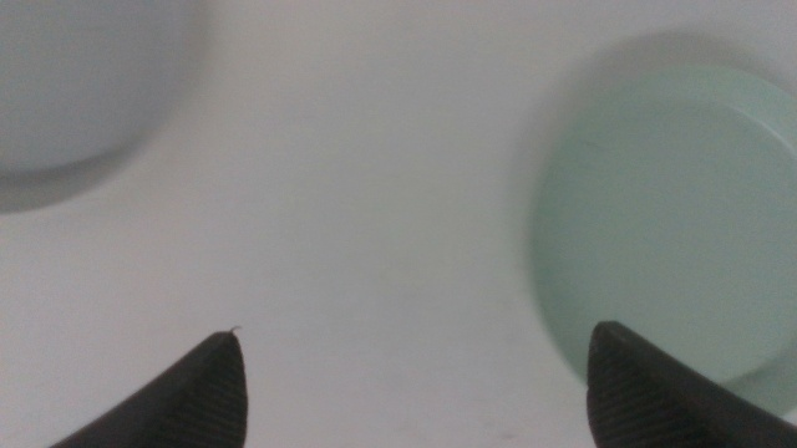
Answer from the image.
The left-right offset of the green bowl seen at (674, 224) with respect to the end effector is 14.5 centimetres right.
The left-right offset of the grey bowl seen at (75, 86) with respect to the end effector is 15.7 centimetres left.
The forward offset of the grey bowl seen at (75, 86) from the gripper's fingertips along the approach axis is 17.5 centimetres.
